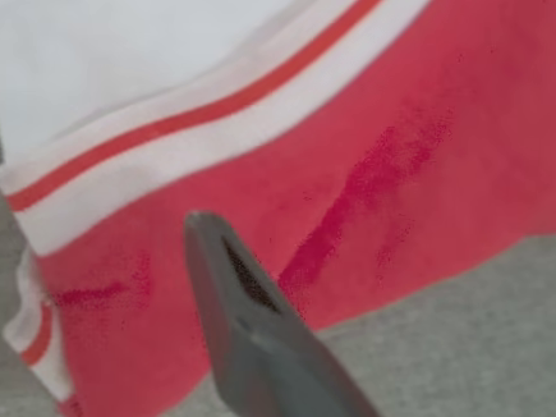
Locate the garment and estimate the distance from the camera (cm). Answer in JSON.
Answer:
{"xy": [400, 81], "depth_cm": 13.9}

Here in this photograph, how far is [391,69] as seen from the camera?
0.449 feet

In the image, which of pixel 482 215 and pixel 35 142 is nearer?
pixel 35 142

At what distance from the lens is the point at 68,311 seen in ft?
0.394

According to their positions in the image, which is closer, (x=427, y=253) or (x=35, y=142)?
(x=35, y=142)

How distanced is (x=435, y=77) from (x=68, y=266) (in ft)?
0.275

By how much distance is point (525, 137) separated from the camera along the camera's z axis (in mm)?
150

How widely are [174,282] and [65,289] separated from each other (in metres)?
0.021

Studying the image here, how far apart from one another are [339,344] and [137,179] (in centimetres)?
6.0

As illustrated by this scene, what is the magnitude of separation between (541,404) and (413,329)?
38mm

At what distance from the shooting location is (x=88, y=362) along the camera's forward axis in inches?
4.84

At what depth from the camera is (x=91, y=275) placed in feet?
0.393

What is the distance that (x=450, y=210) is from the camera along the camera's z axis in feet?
0.482

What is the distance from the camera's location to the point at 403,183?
0.143 meters

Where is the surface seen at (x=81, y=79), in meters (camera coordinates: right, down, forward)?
(-0.036, -0.025, 0.116)

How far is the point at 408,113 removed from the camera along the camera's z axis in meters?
0.141

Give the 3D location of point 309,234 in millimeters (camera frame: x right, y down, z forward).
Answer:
(6, 5, 138)
